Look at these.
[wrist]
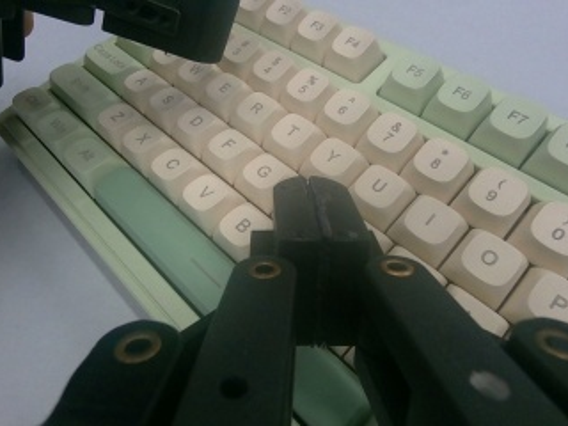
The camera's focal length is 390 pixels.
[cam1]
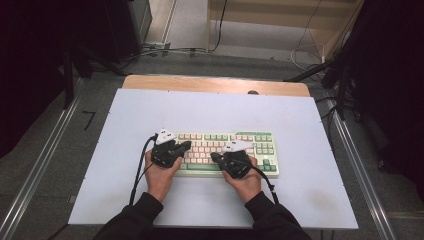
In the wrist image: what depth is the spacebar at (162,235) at About 4.9 inches
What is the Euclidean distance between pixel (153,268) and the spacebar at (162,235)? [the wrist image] About 0.4 inches
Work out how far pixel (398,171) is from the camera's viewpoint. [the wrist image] About 5.0 inches
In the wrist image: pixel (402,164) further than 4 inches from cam Yes
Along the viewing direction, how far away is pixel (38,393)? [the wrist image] About 5.0 inches
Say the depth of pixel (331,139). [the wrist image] About 5.3 inches
